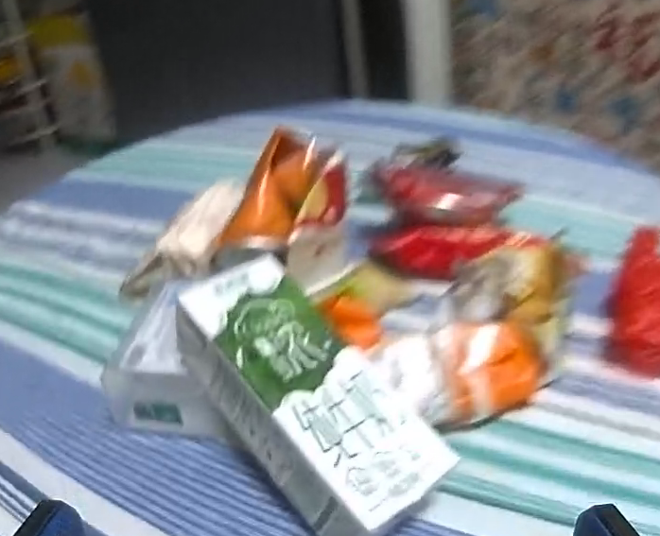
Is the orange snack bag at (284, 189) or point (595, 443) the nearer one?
Point (595, 443)

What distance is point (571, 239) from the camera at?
37.1cm

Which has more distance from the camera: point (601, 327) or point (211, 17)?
Point (211, 17)

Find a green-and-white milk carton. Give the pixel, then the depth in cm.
(321, 416), 18.2cm

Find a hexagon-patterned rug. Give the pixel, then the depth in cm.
Not visible

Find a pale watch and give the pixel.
Not in frame

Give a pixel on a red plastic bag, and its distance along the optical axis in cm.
(648, 307), 26.5cm

